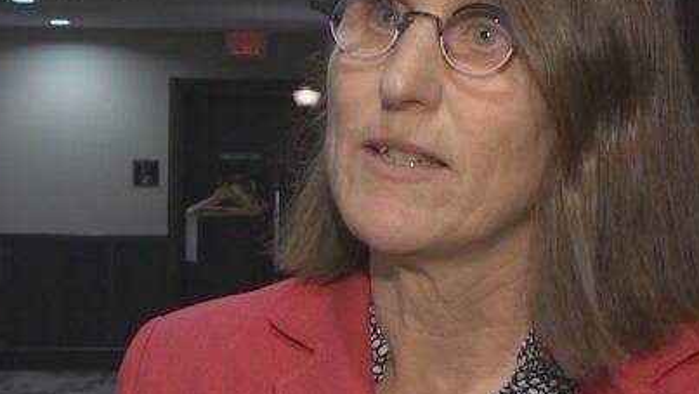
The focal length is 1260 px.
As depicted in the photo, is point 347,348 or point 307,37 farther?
point 307,37

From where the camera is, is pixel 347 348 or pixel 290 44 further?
pixel 290 44

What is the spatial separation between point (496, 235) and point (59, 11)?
7452 millimetres

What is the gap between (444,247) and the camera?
947 millimetres

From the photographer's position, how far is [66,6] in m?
7.77

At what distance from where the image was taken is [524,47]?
90 centimetres

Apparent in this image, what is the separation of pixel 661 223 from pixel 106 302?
8520mm

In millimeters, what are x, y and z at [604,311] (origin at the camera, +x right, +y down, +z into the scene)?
(199, 89, 982)

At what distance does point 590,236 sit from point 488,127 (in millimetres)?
131

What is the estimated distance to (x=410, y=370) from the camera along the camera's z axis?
106 cm

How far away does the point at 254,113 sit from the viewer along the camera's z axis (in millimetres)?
9668

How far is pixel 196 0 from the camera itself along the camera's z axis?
7.45 meters

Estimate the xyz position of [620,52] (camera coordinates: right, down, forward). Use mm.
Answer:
(203, -108, 938)

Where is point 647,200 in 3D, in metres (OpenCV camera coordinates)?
(0.24, 0.00, 0.99)

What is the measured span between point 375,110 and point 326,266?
0.23m

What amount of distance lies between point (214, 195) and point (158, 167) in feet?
1.74

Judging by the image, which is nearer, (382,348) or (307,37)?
(382,348)

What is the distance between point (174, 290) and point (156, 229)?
46 cm

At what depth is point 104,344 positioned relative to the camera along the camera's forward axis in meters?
9.22

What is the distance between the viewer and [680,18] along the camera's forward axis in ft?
11.0

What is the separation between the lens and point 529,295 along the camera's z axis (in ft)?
3.30
